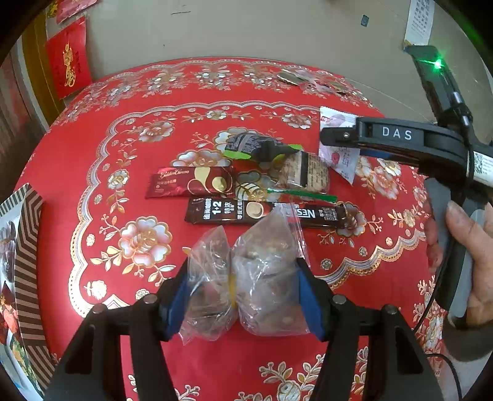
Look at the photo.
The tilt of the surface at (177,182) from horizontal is 16 degrees.
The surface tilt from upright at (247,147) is 46 degrees.
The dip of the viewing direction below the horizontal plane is 57 degrees.
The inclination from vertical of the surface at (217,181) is 75 degrees.
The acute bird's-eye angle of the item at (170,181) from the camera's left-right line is 3 degrees.
